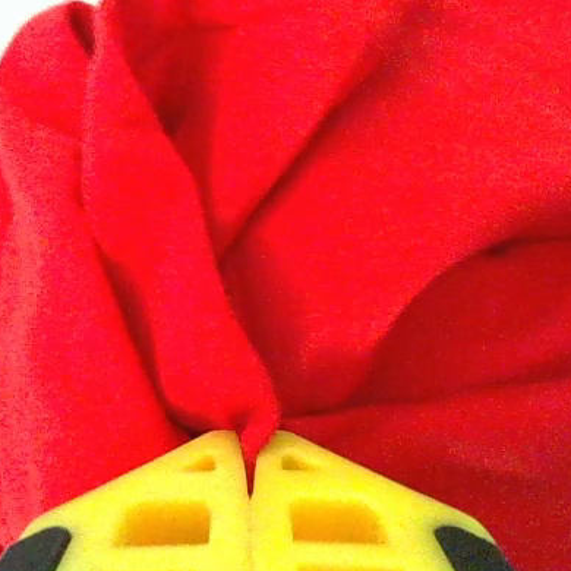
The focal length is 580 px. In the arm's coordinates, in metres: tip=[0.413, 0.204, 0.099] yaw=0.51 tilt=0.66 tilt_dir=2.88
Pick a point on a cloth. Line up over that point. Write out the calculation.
Cloth: pixel (356, 180)
Where the gripper would land: (297, 431)
Error right in the picture ≈ 0.008 m
Error up in the picture ≈ 0.048 m
Picture right, in the arm's axes = (cos(yaw), sin(yaw)) = (cos(0.51), sin(0.51)) = (0.873, 0.488)
Picture up, in the arm's axes = (-sin(yaw), cos(yaw)) = (-0.488, 0.873)
Move = error right × picture right + error up × picture up = 0.008 × (0.873, 0.488) + 0.048 × (-0.488, 0.873) = (-0.016, 0.046) m
Target = tip + move = (0.413, 0.204) + (-0.016, 0.046) = (0.397, 0.250) m
Length of the move = √((-0.016)² + 0.046²) = 0.049 m
Lined up to begin with (within 0.02 m)? 0.049 ≥ 0.02, so no
